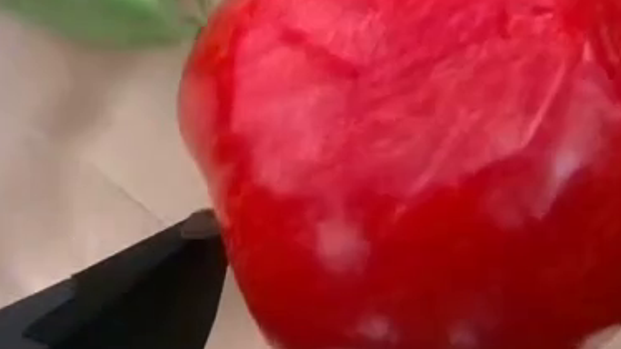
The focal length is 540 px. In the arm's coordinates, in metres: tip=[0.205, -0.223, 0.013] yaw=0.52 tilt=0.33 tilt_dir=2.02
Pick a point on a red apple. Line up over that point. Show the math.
Red apple: pixel (439, 107)
Spot straight below the gripper: (420, 238)
Offset right in the picture ≈ -0.003 m
Offset up in the picture ≈ 0.025 m
Picture right, in the arm's axes = (cos(yaw), sin(yaw)) = (cos(0.52), sin(0.52)) = (0.868, 0.497)
Picture up, in the arm's axes = (-sin(yaw), cos(yaw)) = (-0.497, 0.868)
Move = offset right · picture right + offset up · picture up = -0.003 · (0.868, 0.497) + 0.025 · (-0.497, 0.868) = (-0.015, 0.020) m
Target = tip + move = (0.205, -0.223) + (-0.015, 0.020) = (0.190, -0.203) m
Distance to move = √((-0.015)² + 0.020²) = 0.025 m
Lined up before the move (within 0.02 m)? 0.025 ≥ 0.02, so no
